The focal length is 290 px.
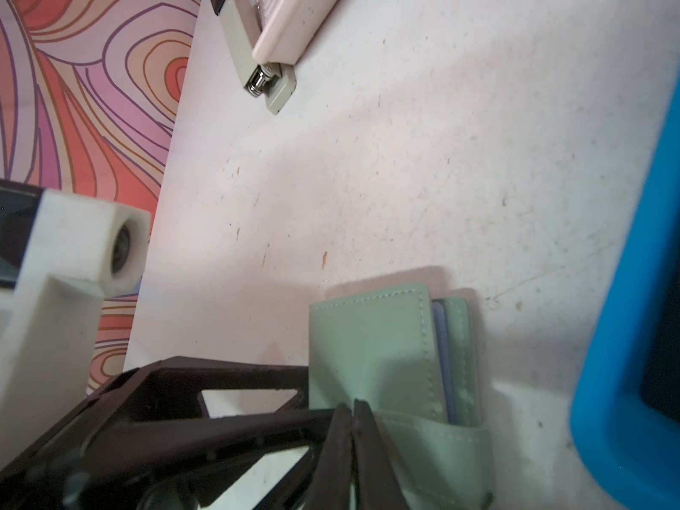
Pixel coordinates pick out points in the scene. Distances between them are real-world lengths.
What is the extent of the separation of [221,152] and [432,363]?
31.3 centimetres

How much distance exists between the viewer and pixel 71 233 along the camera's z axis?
95 mm

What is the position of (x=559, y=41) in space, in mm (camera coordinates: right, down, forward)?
(78, -72, 99)

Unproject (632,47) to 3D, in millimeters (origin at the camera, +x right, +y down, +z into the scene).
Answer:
(90, -60, 85)

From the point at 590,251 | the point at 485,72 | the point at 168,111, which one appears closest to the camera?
the point at 590,251

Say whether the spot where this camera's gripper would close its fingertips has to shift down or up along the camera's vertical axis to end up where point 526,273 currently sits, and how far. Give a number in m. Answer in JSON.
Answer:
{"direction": "up", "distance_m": 0.044}

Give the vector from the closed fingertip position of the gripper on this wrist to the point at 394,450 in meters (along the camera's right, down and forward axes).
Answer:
(0.017, 0.012, 0.003)

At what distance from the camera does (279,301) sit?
0.195 metres

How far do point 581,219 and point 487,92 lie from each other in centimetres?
6.1

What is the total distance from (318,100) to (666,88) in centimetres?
17.4

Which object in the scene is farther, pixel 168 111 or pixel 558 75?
pixel 168 111

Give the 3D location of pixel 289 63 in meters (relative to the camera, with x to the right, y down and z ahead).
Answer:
(-0.039, -0.140, 0.224)

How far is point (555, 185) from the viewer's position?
9.2cm

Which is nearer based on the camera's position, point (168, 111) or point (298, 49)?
point (298, 49)

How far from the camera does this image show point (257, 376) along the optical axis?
14.1cm

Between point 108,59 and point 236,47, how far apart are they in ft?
1.452

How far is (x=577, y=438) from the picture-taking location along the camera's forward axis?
52mm

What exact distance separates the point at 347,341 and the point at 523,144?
99 mm

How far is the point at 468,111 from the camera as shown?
119mm

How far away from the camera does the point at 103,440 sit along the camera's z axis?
3.48 inches

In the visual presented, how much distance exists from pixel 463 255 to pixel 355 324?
5.1 cm

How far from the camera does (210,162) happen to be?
13.49 inches

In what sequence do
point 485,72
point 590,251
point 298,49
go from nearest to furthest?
point 590,251, point 485,72, point 298,49

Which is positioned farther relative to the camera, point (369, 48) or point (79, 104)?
point (79, 104)

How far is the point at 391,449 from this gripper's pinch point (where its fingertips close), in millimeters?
21

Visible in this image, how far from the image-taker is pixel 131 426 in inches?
3.70

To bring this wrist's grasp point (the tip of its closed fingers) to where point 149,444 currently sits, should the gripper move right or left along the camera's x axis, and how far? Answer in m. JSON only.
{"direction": "left", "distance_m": 0.059}
